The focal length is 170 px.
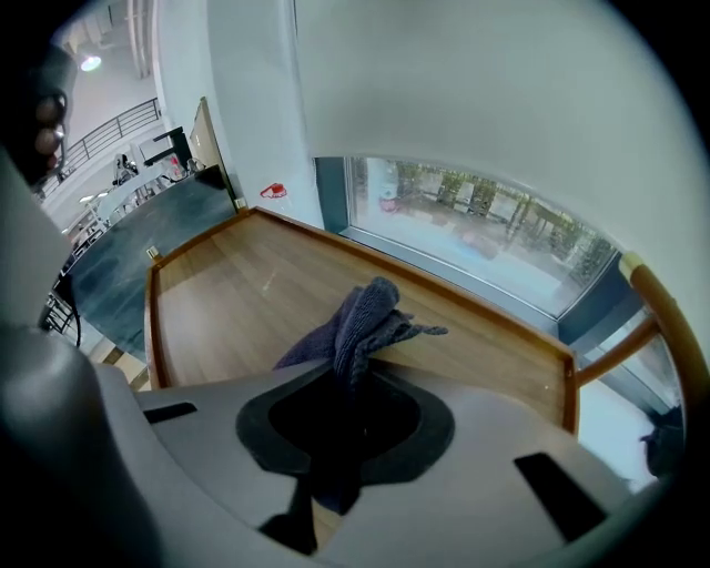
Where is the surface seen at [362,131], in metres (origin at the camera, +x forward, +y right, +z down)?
(0.289, 0.023, -0.318)

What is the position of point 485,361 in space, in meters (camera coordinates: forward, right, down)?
(0.128, 0.131, 0.080)

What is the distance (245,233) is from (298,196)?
0.867ft

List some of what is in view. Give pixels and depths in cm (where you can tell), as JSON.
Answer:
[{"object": "window", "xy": [489, 237]}, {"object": "cloth", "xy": [361, 322], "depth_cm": 10.0}]

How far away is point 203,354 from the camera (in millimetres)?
137

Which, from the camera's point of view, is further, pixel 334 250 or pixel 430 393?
pixel 334 250

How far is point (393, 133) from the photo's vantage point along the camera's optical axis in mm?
255

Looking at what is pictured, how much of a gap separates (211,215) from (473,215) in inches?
30.35

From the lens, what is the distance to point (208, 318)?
0.169 metres

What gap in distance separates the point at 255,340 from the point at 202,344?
7.1cm

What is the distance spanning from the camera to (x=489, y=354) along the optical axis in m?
0.131

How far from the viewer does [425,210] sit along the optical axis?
57.0 centimetres

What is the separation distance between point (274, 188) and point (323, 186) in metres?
0.191

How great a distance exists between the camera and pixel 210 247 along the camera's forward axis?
280mm

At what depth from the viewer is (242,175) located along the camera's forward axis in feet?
1.127

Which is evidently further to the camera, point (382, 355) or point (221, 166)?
point (221, 166)

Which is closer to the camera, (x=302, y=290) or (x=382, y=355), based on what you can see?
(x=382, y=355)

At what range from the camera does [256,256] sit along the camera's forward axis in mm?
253
